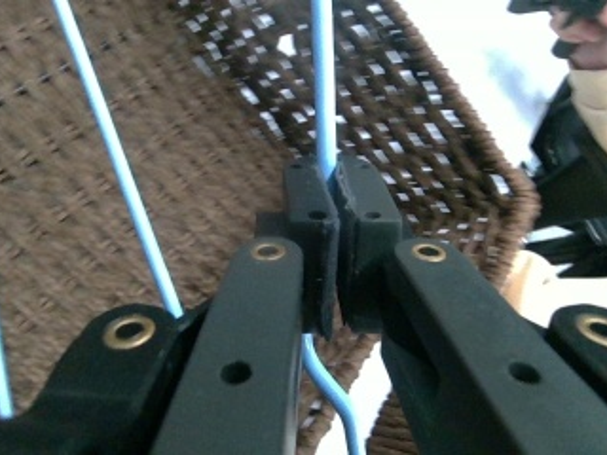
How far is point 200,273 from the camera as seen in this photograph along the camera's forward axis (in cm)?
21.5

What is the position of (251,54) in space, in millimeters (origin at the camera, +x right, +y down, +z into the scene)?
(-29, -96, 226)

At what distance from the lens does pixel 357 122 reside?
8.54 inches

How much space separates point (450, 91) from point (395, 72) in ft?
0.09

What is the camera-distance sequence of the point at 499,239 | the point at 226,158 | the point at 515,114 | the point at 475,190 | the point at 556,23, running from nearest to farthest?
the point at 499,239, the point at 475,190, the point at 226,158, the point at 556,23, the point at 515,114

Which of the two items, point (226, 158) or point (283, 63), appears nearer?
point (283, 63)

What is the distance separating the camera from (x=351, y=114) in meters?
0.22

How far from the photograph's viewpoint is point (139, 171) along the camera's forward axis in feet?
0.68

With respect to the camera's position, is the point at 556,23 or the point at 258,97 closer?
the point at 258,97

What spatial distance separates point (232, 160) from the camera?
240mm

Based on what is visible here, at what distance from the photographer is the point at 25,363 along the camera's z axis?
165 millimetres

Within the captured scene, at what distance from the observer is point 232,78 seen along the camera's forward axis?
0.25 m

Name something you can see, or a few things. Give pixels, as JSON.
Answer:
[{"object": "thin wire", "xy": [323, 86]}]

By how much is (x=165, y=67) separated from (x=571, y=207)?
553mm

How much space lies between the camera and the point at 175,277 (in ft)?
0.68

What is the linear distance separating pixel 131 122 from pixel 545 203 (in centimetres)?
57.0

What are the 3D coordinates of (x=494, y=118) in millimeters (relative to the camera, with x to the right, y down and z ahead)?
(207, -119, 448)

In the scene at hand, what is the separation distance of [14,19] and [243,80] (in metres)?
0.11
